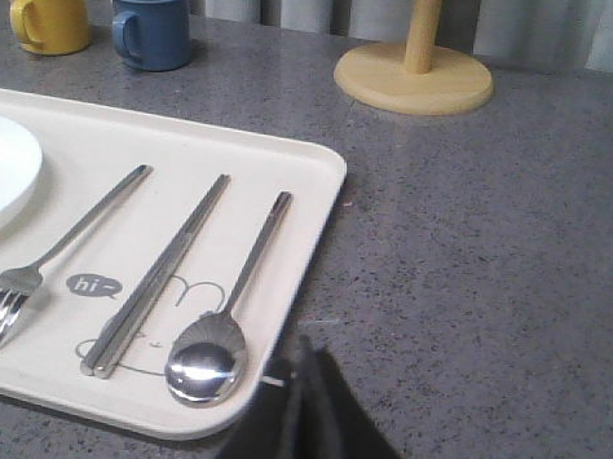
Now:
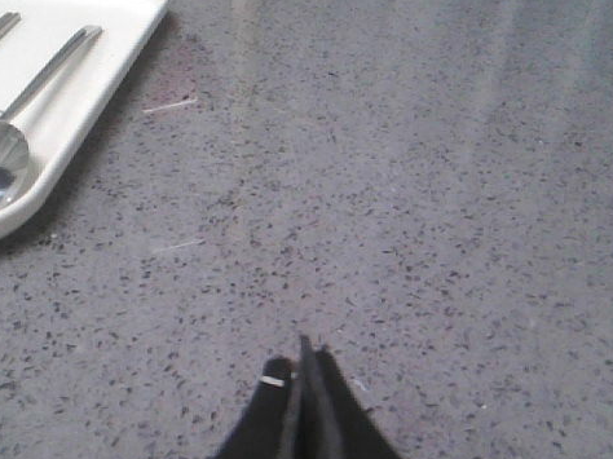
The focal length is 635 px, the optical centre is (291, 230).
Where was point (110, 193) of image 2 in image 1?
hidden
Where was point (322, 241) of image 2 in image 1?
[462, 457]
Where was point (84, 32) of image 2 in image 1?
[281, 201]
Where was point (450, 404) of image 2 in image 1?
out of view
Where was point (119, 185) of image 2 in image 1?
hidden
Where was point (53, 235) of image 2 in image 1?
hidden
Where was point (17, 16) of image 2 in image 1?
[228, 178]
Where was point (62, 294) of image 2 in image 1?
out of view
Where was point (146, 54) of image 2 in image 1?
[327, 226]
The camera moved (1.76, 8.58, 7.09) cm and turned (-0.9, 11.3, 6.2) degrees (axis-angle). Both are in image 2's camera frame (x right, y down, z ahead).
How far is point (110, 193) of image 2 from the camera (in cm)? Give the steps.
Same point in image 1: hidden, so can't triangulate
Depth by eye ≈ 23.6 cm
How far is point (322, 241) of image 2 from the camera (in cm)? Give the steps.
Same point in image 1: (462, 457)
Lens distortion: small
With the camera's turn undone = (462, 457) rotated by (0.9, -11.3, -6.2) degrees = (354, 426)
Shift in y = 426 − 241 = 185 px
Pixels from centre = 426 − 230 = 196 px
Depth = (focal length × move down − pixels from centre × move ahead) / shift = (635 × 8.58 − 196 × 7.09) / 185 = (5448.3 − 1389.64) / 185 = 4058.66 / 185 = 21.9 cm
